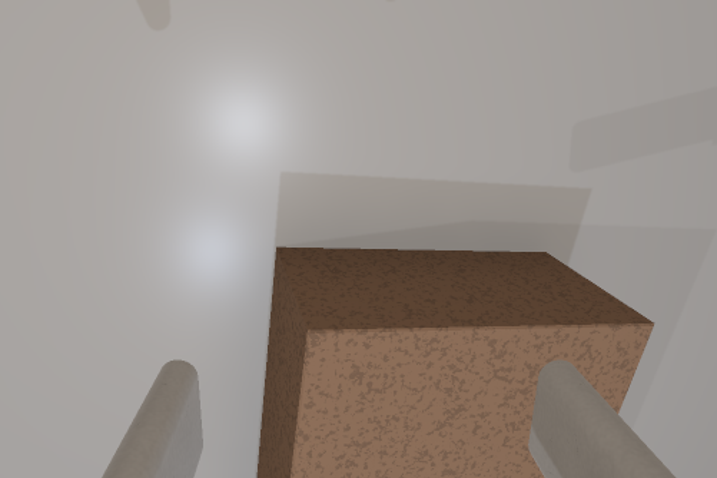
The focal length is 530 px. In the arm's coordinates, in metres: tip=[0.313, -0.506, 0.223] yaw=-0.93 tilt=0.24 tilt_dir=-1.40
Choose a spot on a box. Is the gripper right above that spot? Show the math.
Box: at (425, 378)
Spot straight below the gripper: (270, 194)
Error right in the picture ≈ 0.046 m
Error up in the picture ≈ -0.050 m
Picture right, in the arm's axes = (cos(yaw), sin(yaw)) = (cos(-0.93), sin(-0.93)) = (0.598, -0.802)
Picture up, in the arm's axes = (-sin(yaw), cos(yaw)) = (0.802, 0.598)
Move = error right × picture right + error up × picture up = 0.046 × (0.598, -0.802) + (-0.050) × (0.802, 0.598) = (-0.013, -0.067) m
Goal = tip + move = (0.313, -0.506) + (-0.013, -0.067) = (0.300, -0.573) m
Distance to move = √((-0.013)² + (-0.067)²) = 0.068 m
Lined up (within 0.02 m)? 0.068 ≥ 0.02, so no
